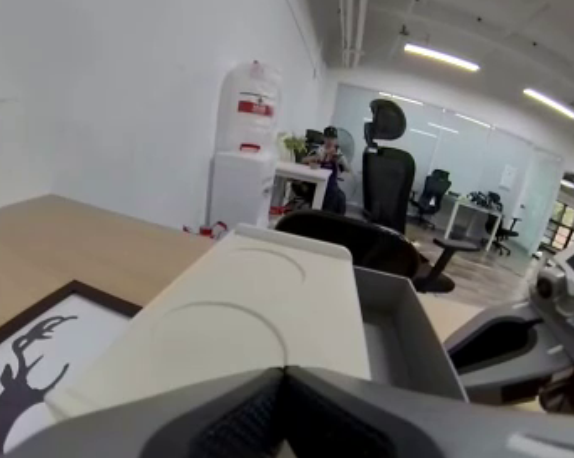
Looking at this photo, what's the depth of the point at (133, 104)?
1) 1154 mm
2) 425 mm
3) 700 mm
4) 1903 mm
3
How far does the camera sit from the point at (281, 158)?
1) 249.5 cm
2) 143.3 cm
1
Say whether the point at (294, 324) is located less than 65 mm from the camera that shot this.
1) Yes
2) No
2
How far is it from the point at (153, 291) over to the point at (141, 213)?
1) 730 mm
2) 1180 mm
1
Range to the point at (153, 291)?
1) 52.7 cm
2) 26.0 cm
2
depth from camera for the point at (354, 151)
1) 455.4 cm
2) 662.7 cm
1
